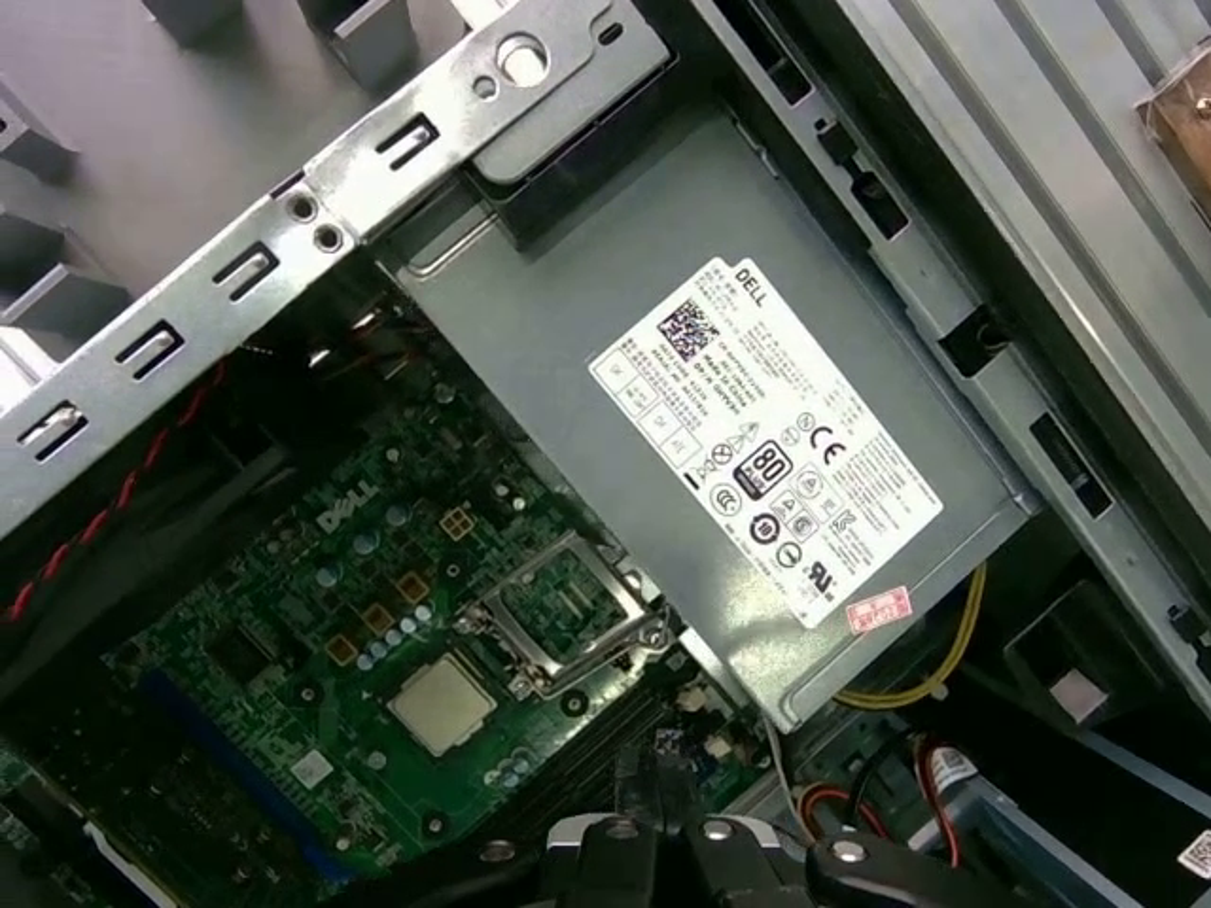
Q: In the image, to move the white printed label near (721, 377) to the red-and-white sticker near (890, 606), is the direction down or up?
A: down
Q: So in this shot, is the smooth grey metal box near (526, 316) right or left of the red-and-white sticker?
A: left
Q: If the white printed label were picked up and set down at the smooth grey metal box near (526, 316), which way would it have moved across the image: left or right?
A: left
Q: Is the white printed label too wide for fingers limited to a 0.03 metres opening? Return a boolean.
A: true
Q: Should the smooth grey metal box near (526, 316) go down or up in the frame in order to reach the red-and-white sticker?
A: down
